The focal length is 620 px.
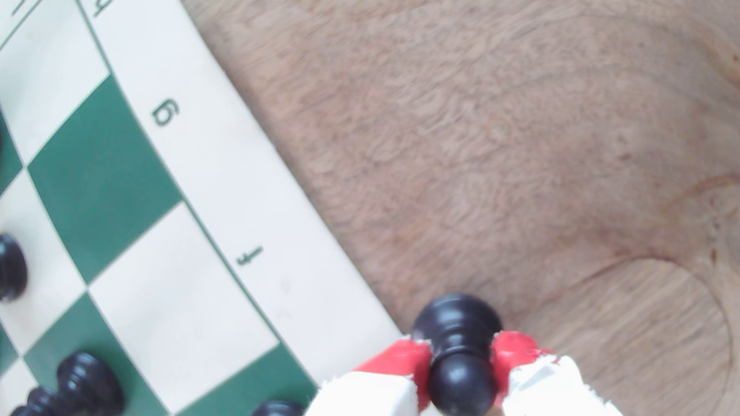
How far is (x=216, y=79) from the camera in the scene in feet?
0.42

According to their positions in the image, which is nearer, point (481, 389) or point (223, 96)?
point (481, 389)

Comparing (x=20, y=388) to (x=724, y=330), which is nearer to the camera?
(x=724, y=330)

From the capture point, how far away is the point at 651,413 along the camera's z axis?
123 millimetres

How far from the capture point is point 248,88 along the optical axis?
128mm

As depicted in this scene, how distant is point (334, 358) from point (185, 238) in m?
0.04

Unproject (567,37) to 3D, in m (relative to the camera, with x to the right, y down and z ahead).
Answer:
(0.040, -0.036, 0.119)

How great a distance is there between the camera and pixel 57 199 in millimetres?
134

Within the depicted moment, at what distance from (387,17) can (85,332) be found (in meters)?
0.10

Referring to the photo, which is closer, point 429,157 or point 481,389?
point 481,389

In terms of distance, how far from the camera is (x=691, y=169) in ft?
0.39

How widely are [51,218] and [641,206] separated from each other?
0.458 feet

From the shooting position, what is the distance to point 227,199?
5.07 inches

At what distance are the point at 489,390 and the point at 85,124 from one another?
0.11 meters

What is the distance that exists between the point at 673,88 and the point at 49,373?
0.561 feet

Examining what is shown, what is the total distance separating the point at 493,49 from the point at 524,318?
0.186 feet

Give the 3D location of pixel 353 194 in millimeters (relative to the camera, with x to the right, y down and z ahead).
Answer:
(-3, -3, 127)

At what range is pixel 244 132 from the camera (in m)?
0.13

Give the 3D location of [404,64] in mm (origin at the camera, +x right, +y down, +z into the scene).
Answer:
(7, -30, 123)

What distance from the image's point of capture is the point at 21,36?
0.13 meters

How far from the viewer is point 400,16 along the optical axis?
0.12 metres
